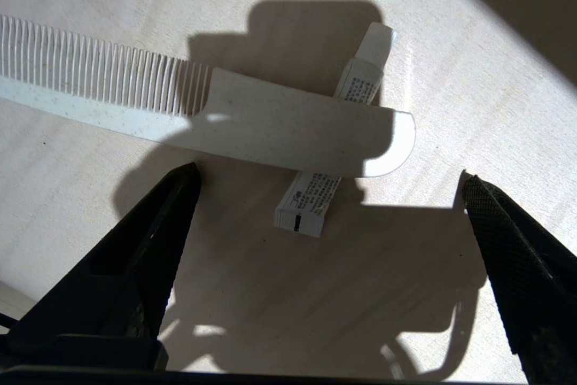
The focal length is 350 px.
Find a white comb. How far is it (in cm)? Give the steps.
Location: (139, 92)
Edges: (171, 144), (191, 62)
Size in the image = √((191 - 171)² + (144 - 62)²) = 84 px
True size ≈ 2.7 cm
Depth = focal length × true size / size in the image = 350 × 2.7 / 84 = 11.3 cm
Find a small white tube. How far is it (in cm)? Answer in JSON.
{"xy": [303, 206], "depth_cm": 12.0}
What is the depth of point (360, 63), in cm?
10.6
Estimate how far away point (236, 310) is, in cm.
13.5
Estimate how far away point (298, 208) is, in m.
0.120
